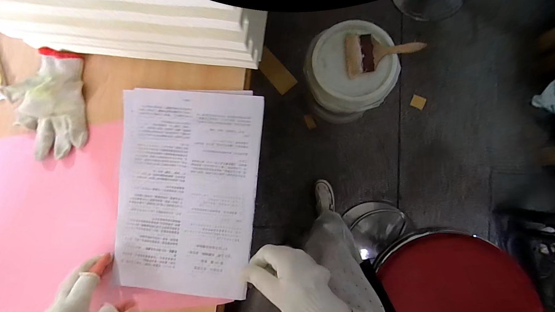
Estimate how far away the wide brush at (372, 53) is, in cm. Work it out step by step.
Opposite edges: (347, 74), (426, 43)
True size parallel to the image plane ≈ 24.5 cm
Size in pixels = √((426 - 347)² + (74 - 43)²) = 85 px
Focal length ≈ 240 px
Distance = focal length × true size / size in pixels = 240 × 24.5 / 85 = 69.2 cm
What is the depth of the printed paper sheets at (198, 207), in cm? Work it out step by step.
Opposite edges: (190, 92), (190, 295)
True size parallel to the image plane ≈ 30.5 cm
Size in pixels = 295 - 92 = 203 px
Distance = focal length × true size / size in pixels = 240 × 30.5 / 203 = 36.1 cm
